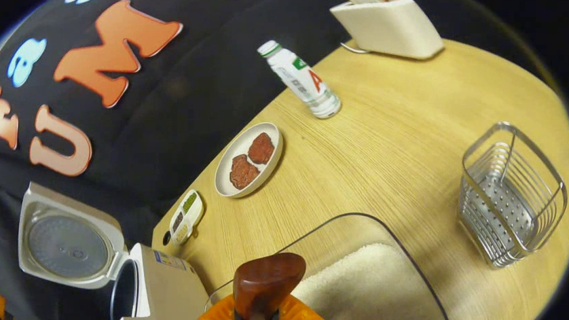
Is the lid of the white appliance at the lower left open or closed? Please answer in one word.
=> Open
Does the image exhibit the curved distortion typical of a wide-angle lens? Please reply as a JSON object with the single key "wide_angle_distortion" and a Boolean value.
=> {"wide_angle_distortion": true}
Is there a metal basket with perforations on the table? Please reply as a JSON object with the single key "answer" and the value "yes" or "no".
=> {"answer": "yes"}
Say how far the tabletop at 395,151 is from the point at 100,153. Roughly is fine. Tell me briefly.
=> Estimated: 34 inches.
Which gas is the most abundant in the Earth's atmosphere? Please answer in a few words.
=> Nitrogen gas
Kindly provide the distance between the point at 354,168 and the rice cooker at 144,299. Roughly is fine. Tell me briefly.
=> Approximately 15 inches.
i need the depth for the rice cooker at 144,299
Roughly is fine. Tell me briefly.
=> Approximately 8 inches.
